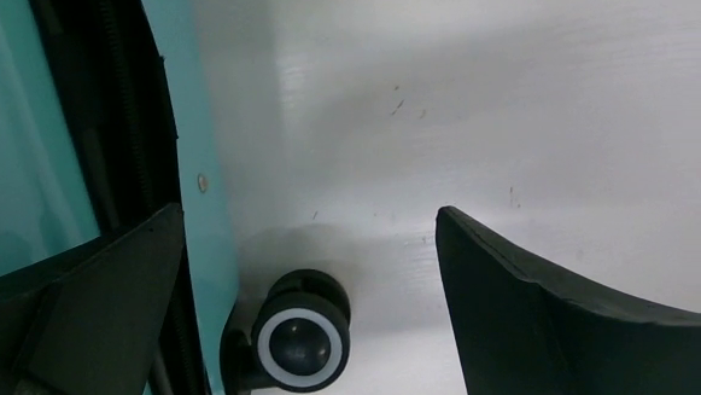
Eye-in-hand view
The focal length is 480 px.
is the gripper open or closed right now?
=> it's open
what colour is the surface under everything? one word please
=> white
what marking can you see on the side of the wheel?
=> it has a pale grey ring around its dark center.
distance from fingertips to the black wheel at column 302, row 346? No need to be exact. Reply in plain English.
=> The black wheel at column 302, row 346 is located 5 in from the end effector's fingertips.
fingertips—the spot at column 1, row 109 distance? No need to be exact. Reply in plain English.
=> Straight-line range from the fingertips to the spot at column 1, row 109: 4 in.
